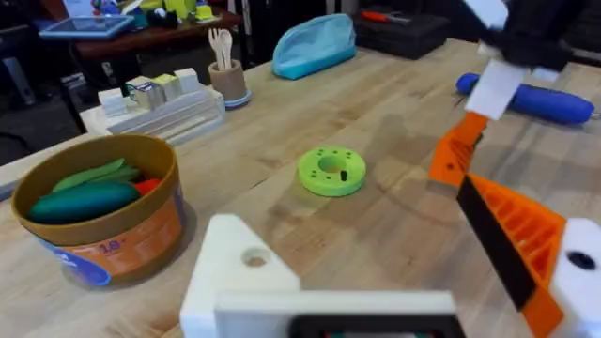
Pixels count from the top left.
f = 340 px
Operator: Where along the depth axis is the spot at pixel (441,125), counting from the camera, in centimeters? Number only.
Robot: 55.6
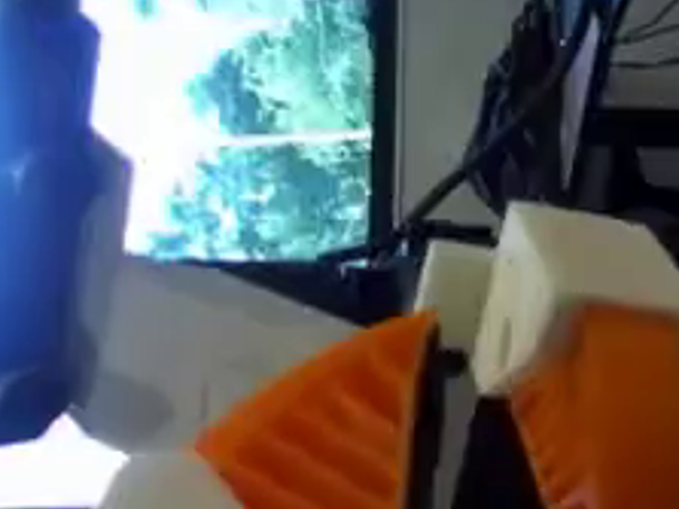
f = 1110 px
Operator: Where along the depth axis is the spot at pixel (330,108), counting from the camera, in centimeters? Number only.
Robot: 316.6
